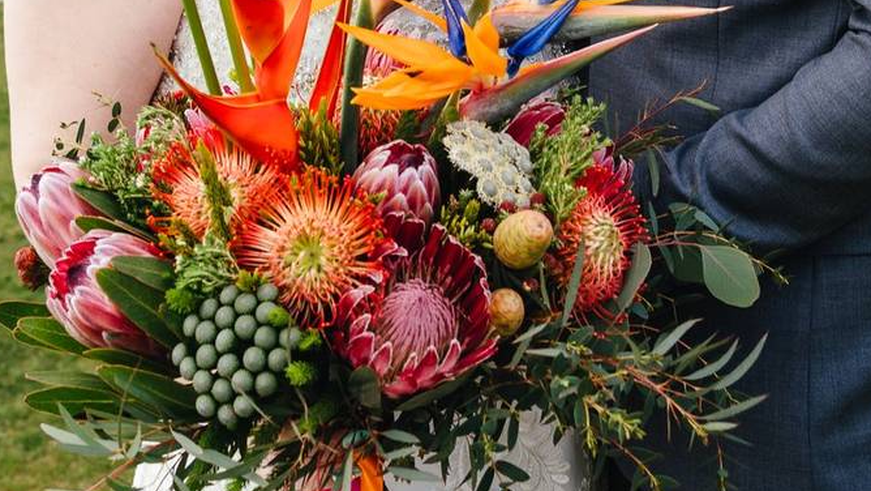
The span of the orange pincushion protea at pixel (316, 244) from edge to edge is 10cm.
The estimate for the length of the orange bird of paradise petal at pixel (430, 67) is 11cm.
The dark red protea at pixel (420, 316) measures 10cm across.
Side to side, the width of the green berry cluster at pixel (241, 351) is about 8cm.
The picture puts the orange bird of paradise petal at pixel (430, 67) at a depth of 134cm.
